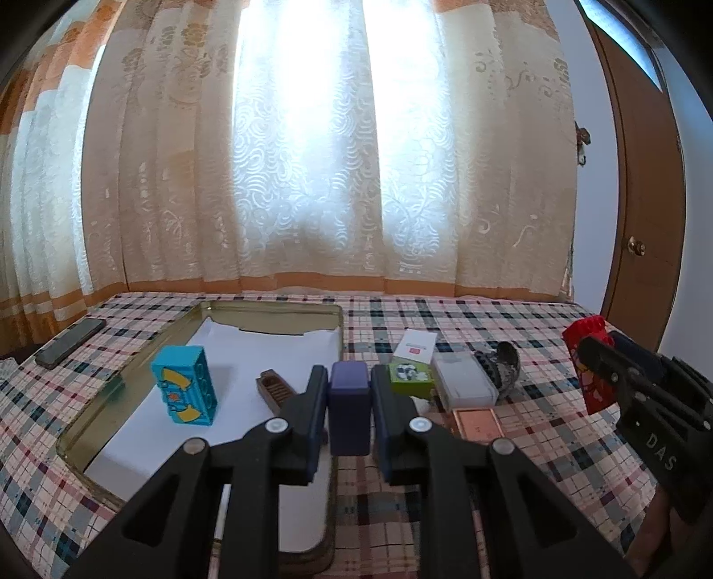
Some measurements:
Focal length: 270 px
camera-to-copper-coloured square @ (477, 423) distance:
19.5 centimetres
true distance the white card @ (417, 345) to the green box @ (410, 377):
7.0 centimetres
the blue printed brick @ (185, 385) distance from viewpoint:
17.7 centimetres
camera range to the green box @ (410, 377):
24.0 centimetres
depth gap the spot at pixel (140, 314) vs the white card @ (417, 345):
9.6 centimetres
